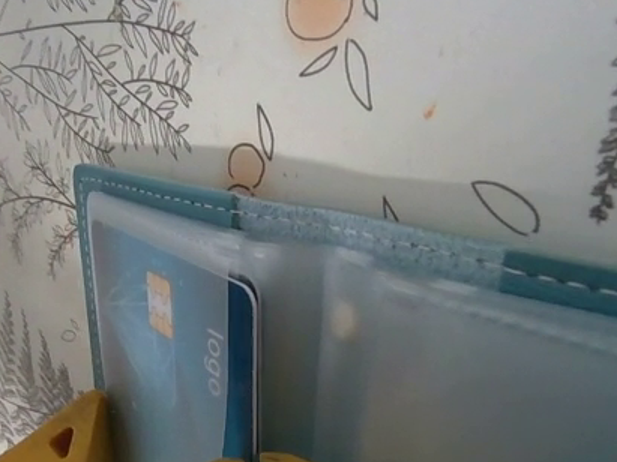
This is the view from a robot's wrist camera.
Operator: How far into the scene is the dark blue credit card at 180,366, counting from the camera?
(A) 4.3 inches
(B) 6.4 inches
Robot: A
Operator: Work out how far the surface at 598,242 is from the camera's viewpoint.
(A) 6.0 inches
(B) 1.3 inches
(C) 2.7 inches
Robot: C
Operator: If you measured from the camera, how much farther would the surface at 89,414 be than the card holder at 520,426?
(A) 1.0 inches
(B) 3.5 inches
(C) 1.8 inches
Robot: C
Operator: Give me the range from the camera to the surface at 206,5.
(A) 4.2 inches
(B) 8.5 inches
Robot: A
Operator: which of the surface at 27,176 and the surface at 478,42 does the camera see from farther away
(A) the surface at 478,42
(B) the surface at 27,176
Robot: B
